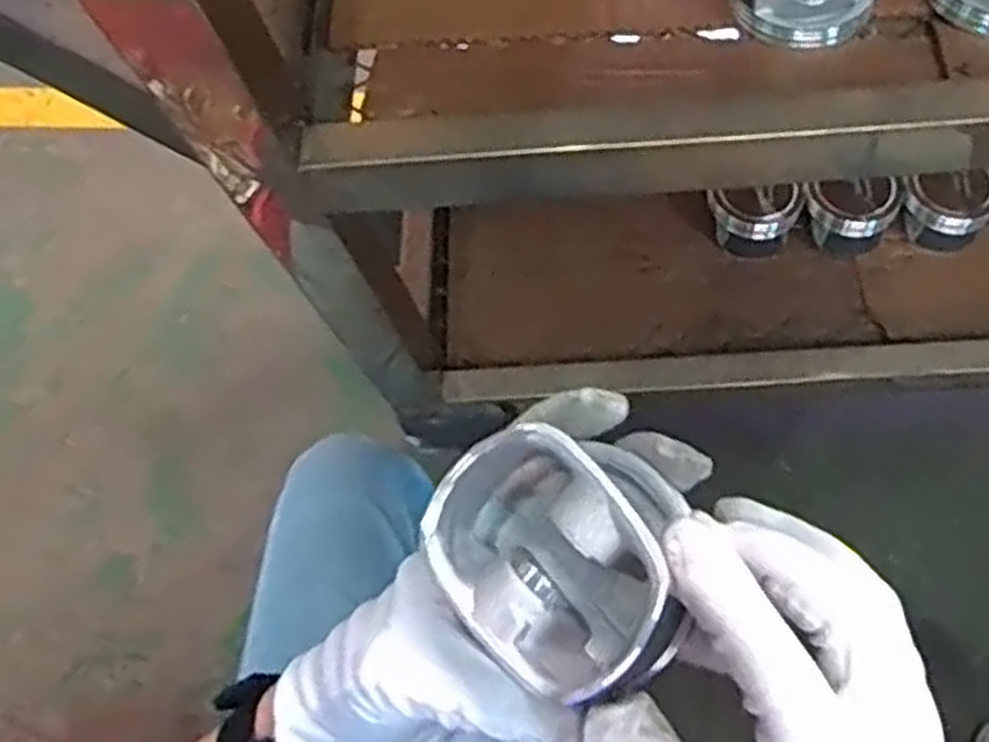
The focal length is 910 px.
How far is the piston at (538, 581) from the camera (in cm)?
27.0
